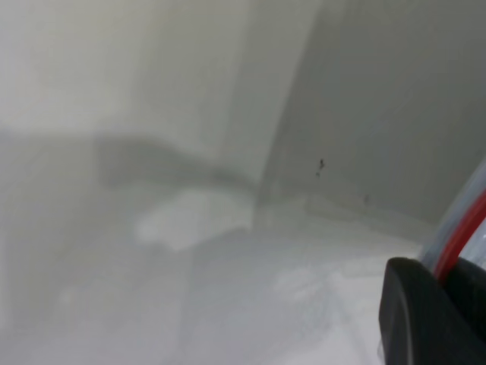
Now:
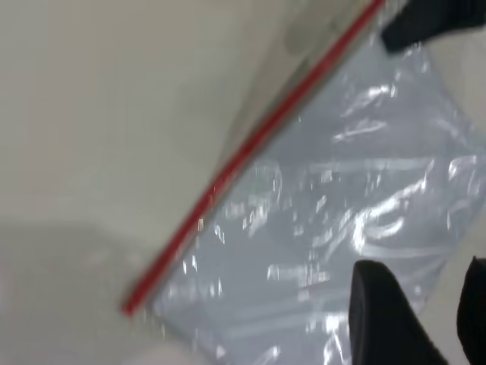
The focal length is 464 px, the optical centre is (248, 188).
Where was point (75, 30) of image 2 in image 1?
out of view
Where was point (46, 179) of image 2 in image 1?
out of view
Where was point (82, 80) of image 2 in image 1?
out of view
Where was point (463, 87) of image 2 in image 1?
out of view
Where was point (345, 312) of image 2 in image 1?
on the gripper
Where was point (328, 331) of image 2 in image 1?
on the gripper
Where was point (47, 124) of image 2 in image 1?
out of view
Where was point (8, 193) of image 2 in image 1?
out of view
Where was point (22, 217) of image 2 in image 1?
out of view
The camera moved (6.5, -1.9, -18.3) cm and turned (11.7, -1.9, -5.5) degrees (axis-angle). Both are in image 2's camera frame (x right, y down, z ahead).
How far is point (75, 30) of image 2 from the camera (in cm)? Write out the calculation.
In image 1: out of view, so can't triangulate
Depth by eye ≈ 33.7 cm
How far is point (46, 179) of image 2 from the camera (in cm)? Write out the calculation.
In image 1: out of view, so can't triangulate
Depth by eye ≈ 35.1 cm
